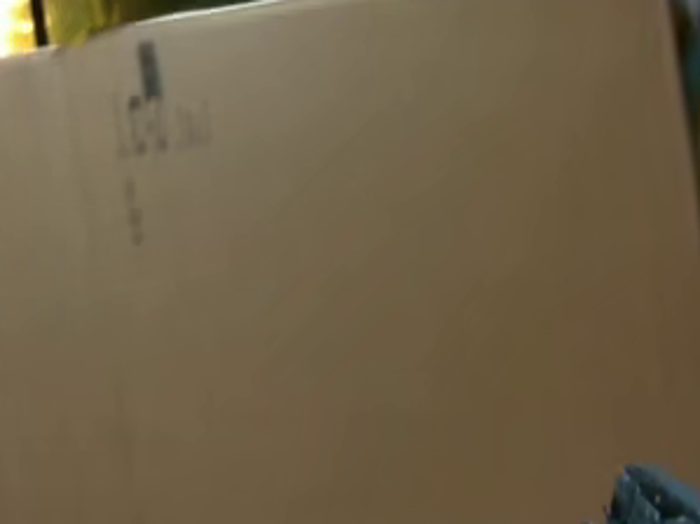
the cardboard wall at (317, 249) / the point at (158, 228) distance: 7.3 in
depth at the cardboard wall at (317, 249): 34.4 in
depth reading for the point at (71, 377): 33.5 in
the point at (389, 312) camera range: 34.6 in
